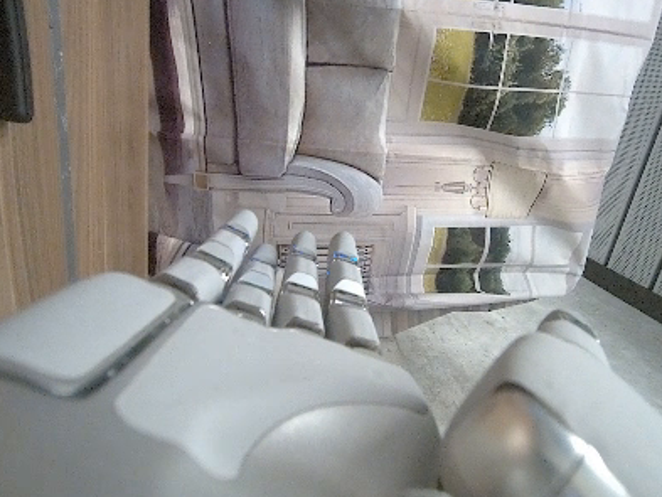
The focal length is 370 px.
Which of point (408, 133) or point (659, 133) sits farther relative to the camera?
point (659, 133)

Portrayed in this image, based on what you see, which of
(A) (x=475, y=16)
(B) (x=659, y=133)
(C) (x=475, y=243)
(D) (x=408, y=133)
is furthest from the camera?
(B) (x=659, y=133)

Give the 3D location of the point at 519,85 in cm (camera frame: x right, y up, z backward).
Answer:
(33.6, 26.8, -62.6)

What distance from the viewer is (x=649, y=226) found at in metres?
1.26

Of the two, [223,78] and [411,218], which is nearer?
[223,78]

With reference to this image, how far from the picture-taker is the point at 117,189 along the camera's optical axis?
0.53m

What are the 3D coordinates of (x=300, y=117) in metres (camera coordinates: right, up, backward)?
(-0.050, 0.216, -0.672)

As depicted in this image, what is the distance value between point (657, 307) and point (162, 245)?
1593 millimetres

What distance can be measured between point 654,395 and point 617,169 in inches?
36.00

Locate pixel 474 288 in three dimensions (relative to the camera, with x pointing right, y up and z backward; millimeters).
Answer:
(316, -82, -789)

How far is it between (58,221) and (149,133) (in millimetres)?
299

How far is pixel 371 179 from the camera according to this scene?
70.5cm

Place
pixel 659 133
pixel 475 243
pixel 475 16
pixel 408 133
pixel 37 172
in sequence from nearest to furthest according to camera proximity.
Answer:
pixel 37 172
pixel 475 16
pixel 408 133
pixel 475 243
pixel 659 133

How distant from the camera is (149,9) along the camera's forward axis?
59.0 cm

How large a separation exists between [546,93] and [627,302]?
1162 millimetres

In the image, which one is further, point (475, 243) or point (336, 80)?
point (475, 243)

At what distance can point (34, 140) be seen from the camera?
0.34 m

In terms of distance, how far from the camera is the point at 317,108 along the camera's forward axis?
0.68 m

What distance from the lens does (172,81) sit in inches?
24.68

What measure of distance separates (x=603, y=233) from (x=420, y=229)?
3.953 feet

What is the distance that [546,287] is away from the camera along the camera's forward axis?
2.724 feet

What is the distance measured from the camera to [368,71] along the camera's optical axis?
65.0cm

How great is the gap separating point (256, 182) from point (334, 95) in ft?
0.65
